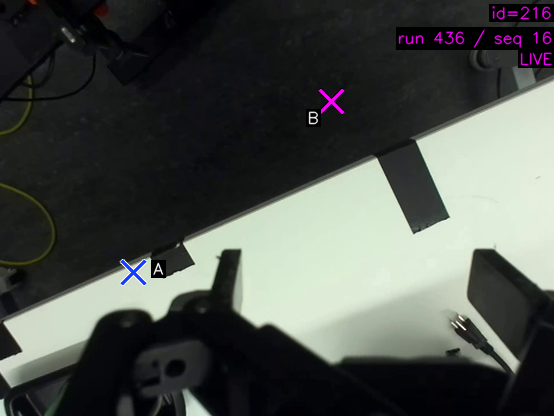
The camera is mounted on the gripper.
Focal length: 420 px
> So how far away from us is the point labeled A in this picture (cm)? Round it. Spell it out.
Fifty-seven centimetres.
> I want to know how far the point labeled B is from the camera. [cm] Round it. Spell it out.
One hundred thirty-three centimetres.
